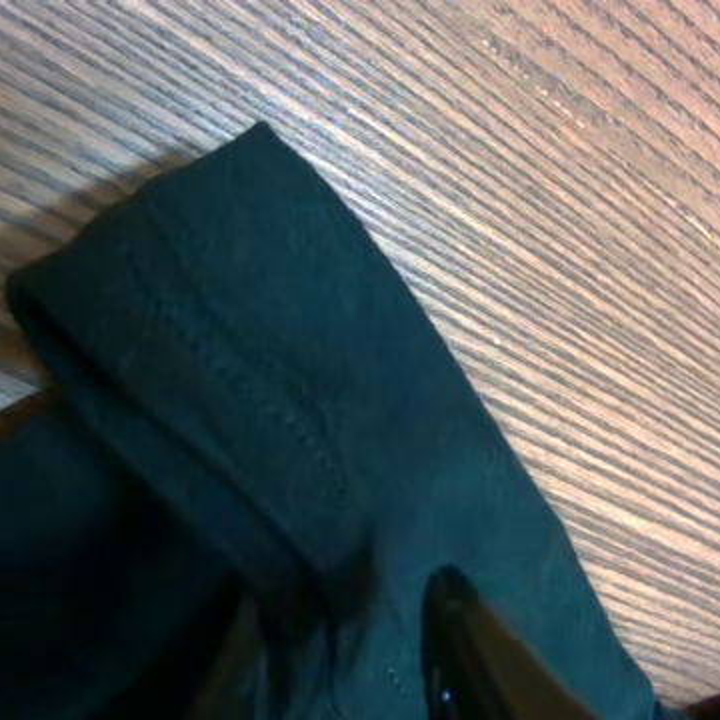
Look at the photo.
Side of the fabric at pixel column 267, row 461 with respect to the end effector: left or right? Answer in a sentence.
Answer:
To center on the fabric at pixel column 267, row 461, the arm must translate left.
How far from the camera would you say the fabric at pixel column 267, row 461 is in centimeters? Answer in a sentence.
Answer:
The camera is separated from the fabric at pixel column 267, row 461 by 11.8 centimeters.
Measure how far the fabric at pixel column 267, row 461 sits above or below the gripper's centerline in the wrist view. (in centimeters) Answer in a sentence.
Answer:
The TCP, moving up or down in the tool frame to center on the fabric at pixel column 267, row 461, needs to go 0.4 centimeters up.
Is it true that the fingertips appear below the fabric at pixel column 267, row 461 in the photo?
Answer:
Yes.
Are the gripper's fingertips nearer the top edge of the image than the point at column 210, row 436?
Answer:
No.
